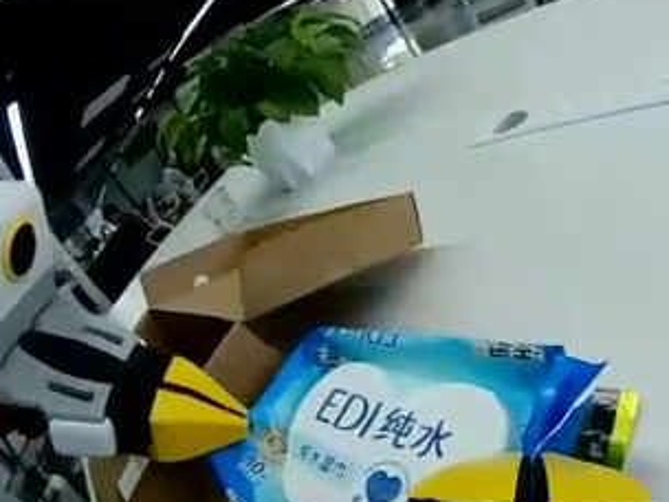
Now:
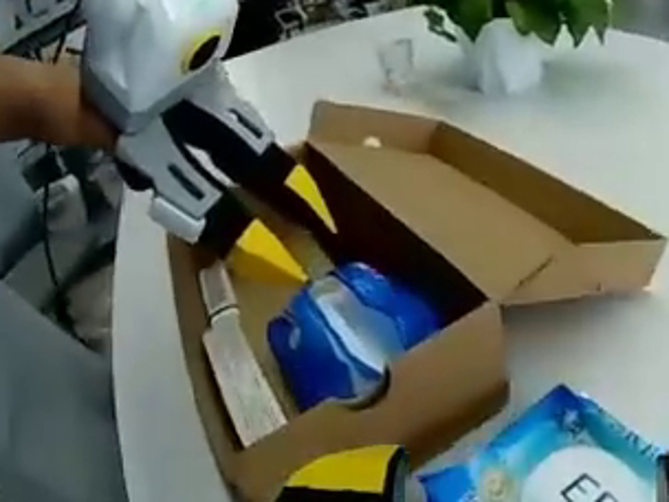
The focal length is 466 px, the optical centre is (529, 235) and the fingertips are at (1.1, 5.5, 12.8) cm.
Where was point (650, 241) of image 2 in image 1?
[392, 200]
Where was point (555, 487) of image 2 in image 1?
[312, 415]
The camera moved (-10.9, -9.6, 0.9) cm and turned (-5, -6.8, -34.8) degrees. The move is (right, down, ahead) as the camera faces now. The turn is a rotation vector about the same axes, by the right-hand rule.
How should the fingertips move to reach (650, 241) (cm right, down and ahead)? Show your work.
Same point in image 1: (392, 200)
Lens distortion: small
Corrected for the turn = (392, 200) rotated by (5, 6.8, 34.8) degrees = (501, 107)
Disparity in x = 501 - 650 = -149 px
Pixels from centre = 501 - 529 = -28 px
Depth = (focal length · move right - pixels from centre · move ahead) / disparity = (466 · (-10.9) - (-28) · 0.9) / (-149) = (-5079.4 - (-25.2)) / (-149) = -5054.2 / (-149) = 33.9 cm
Right of the camera ≈ 9.0 cm
Down from the camera ≈ 0.4 cm
Offset = (right, down, depth) - fingertips = (9.0, 0.4, 33.9) - (1.1, 5.5, 12.8) = (7.9, -5.1, 21.1) cm
Is that point where the fingertips would close? no
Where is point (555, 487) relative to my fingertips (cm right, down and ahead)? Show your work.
Same point in image 1: (312, 415)
Lens distortion: too large to triangulate
Depth by eye ≈ 19.7 cm
Right of the camera ≈ 1.2 cm
Down from the camera ≈ 11.9 cm
Offset = (right, down, depth) - fingertips = (1.2, 11.9, 19.7) - (1.1, 5.5, 12.8) = (0.1, 6.4, 6.9) cm
Is that point where the fingertips would close? no
